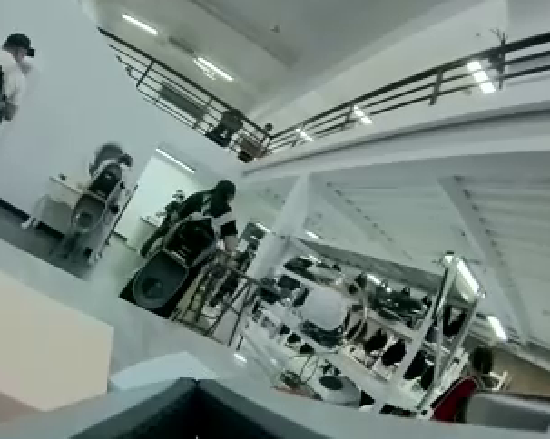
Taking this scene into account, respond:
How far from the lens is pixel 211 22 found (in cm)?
613.0

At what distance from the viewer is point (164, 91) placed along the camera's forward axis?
5.125 metres

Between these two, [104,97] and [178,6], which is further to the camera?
[178,6]

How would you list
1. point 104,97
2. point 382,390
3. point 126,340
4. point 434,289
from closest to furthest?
1. point 126,340
2. point 382,390
3. point 434,289
4. point 104,97

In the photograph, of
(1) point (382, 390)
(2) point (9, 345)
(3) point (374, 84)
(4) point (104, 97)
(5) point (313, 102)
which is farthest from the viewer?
(5) point (313, 102)

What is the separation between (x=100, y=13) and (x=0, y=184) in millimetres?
7322

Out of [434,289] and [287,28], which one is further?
[287,28]

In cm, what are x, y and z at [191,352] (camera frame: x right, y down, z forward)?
(-21.3, 36.6, 66.6)

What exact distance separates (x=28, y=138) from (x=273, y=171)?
3665 mm

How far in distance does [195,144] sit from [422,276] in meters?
4.480

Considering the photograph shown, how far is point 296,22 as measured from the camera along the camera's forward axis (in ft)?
17.713

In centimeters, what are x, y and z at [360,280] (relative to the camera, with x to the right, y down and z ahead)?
(91.1, 62.2, 290.8)

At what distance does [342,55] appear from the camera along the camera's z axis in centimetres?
530.8

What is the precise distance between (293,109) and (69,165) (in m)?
5.731

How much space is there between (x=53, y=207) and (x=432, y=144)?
13.389ft

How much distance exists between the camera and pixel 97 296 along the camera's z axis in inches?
23.92

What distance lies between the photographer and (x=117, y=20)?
6559mm

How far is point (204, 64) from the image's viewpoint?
24.903 ft

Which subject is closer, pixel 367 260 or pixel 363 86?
pixel 367 260

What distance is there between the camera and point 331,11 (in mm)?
4761

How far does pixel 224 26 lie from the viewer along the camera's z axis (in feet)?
20.188

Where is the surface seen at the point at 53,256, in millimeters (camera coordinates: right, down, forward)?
(-2301, 372, 2236)

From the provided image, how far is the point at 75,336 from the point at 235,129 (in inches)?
230.86
